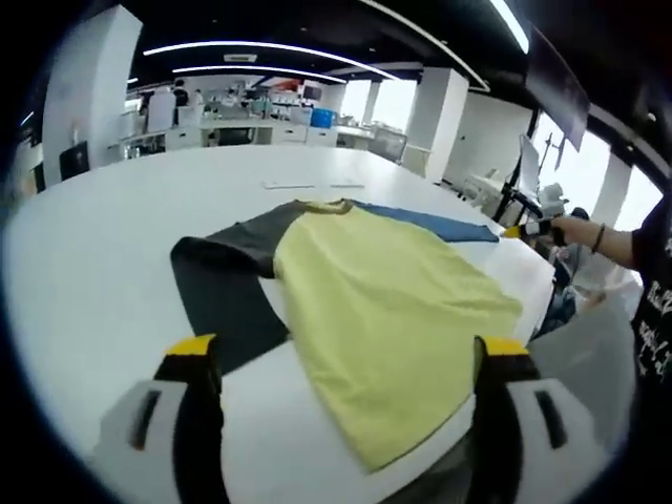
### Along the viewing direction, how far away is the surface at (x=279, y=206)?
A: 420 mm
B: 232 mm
A

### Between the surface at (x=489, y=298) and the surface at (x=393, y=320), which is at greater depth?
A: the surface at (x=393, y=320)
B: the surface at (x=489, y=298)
B

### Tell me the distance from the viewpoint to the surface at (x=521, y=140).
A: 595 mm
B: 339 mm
A

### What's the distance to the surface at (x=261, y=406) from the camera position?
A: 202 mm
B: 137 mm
B

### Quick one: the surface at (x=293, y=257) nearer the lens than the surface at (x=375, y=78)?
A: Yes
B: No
A

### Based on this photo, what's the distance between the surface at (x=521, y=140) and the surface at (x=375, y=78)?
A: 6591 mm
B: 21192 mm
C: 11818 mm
A

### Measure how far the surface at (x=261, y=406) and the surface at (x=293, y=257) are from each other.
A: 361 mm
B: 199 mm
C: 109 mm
B

